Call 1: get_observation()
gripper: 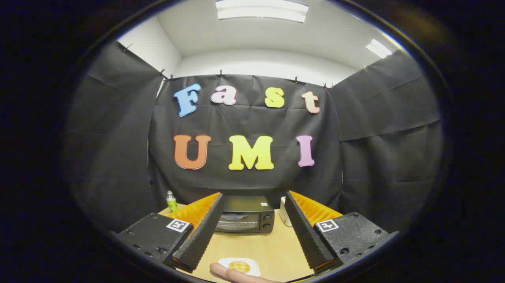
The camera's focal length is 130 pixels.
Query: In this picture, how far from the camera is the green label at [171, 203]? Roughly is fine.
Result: 54 cm
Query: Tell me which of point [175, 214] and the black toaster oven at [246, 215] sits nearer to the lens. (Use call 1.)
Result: point [175, 214]
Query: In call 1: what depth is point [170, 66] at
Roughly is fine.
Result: 100 cm
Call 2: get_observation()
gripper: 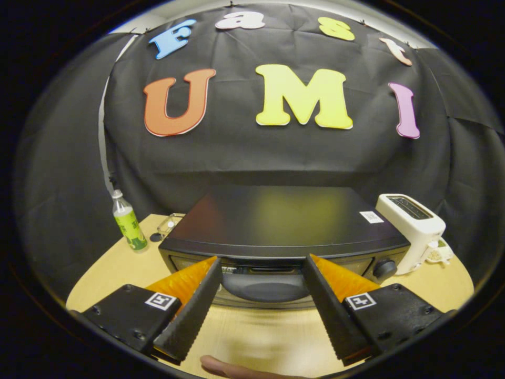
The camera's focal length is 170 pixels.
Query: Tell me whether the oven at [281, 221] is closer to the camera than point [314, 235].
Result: no
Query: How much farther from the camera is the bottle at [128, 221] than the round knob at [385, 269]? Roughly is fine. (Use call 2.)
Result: 20 cm
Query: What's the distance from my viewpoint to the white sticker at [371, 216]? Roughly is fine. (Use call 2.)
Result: 21 cm
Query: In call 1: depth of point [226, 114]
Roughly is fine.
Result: 103 cm
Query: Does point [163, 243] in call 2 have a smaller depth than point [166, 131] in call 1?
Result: yes
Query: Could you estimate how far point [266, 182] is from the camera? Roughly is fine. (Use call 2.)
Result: 56 cm
